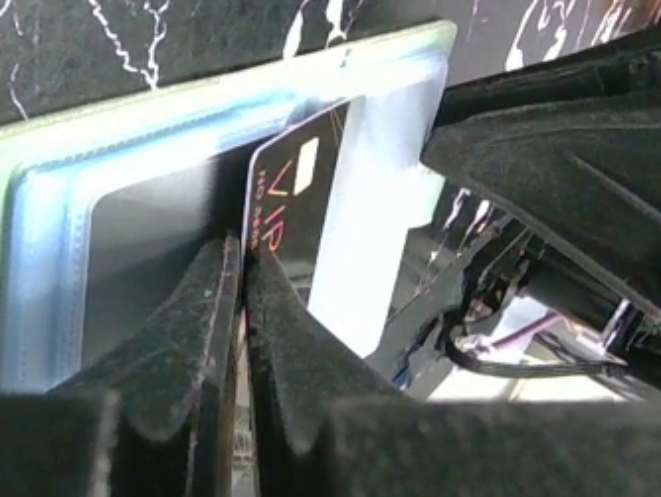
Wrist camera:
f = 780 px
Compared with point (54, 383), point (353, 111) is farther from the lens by 4 cm.
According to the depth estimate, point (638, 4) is 42 cm from the camera.
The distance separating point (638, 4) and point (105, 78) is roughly 38 cm.
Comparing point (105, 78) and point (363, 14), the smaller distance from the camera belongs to point (105, 78).
